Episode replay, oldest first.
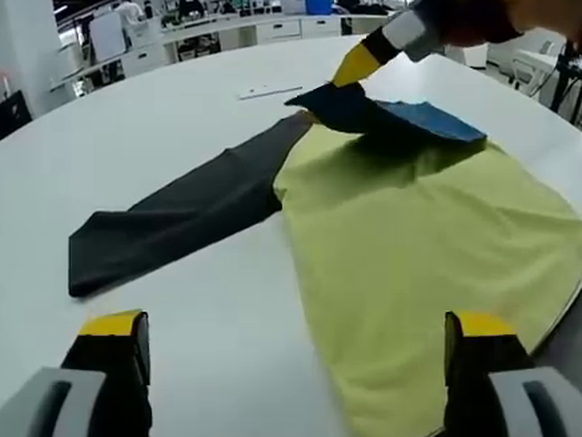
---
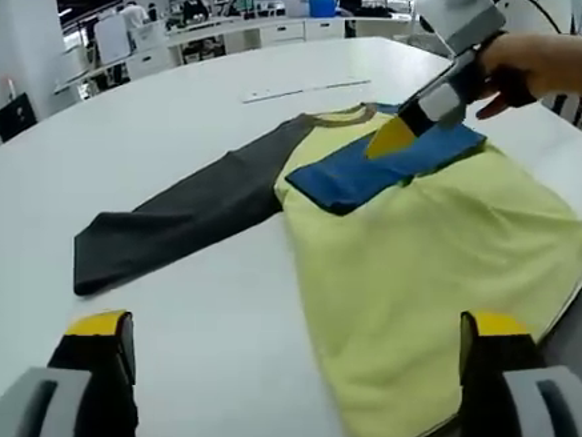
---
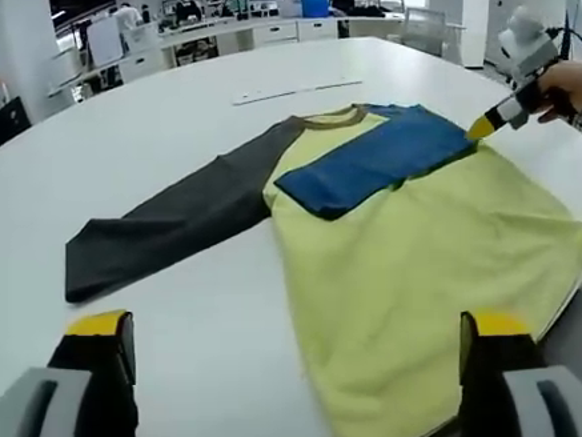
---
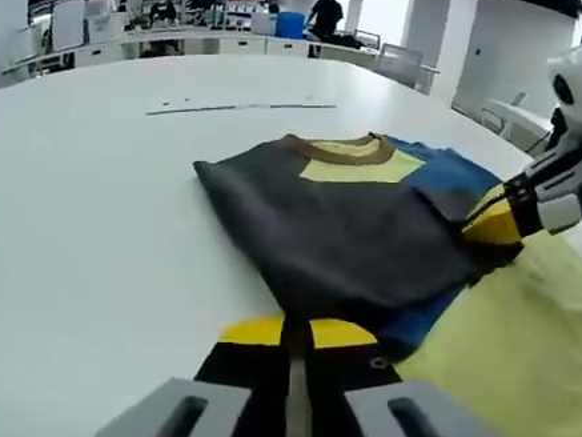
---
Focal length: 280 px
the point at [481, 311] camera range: 14 cm
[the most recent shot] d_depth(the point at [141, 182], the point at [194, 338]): 9 cm
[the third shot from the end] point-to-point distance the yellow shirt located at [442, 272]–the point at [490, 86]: 18 cm
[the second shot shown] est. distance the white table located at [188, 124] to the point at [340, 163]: 33 cm
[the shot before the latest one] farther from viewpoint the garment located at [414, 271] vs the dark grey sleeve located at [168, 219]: the dark grey sleeve
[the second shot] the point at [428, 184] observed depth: 29 cm
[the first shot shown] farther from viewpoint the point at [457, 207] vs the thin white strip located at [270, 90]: the thin white strip located at [270, 90]
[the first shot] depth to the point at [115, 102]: 65 cm
